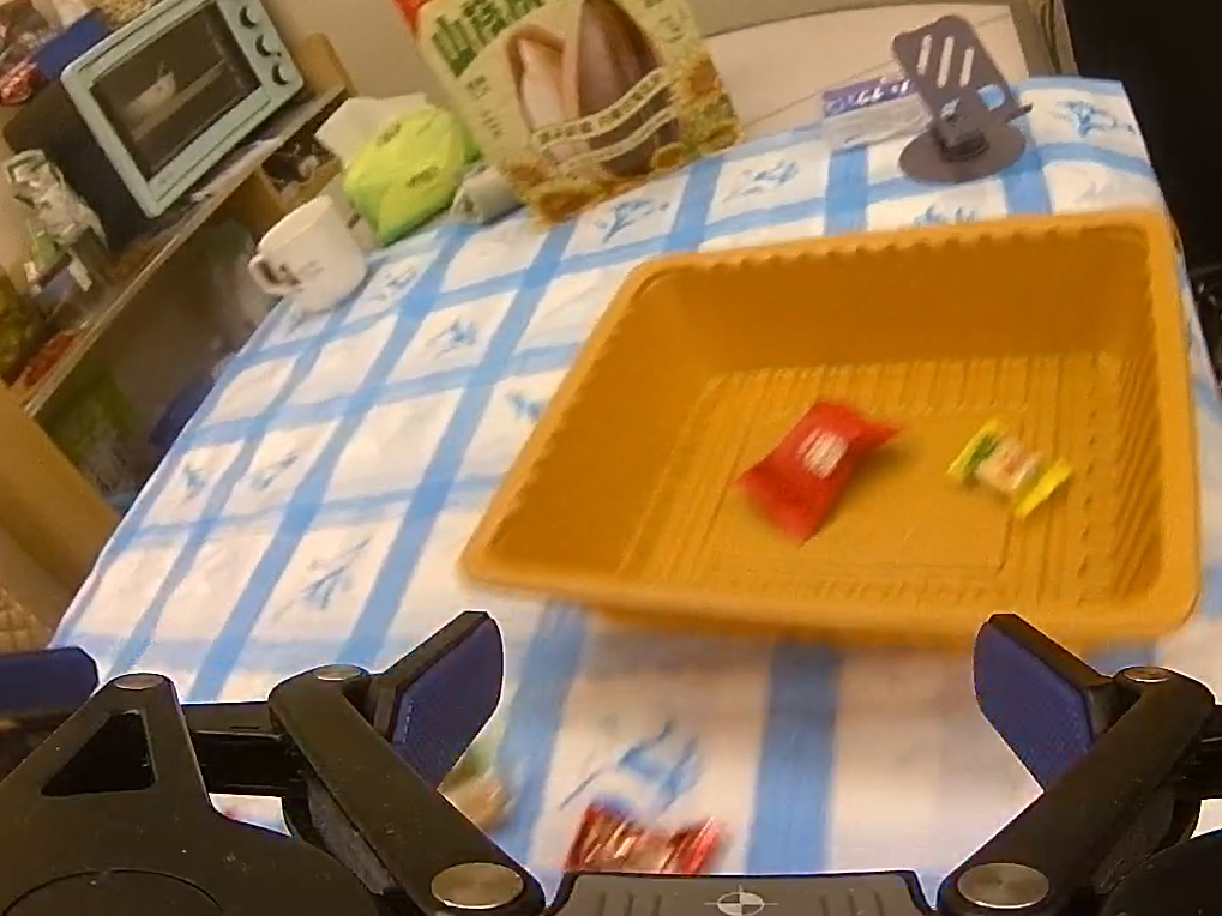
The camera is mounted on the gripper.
### If this photo were placed immediately to the left of another photo, would the red snack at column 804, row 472 be closer to the join than to this photo's outer edge?
yes

### Of the two upright gridlines in a rule-of-thirds overlay, which one, left or right, is more distant from the red snack?
left

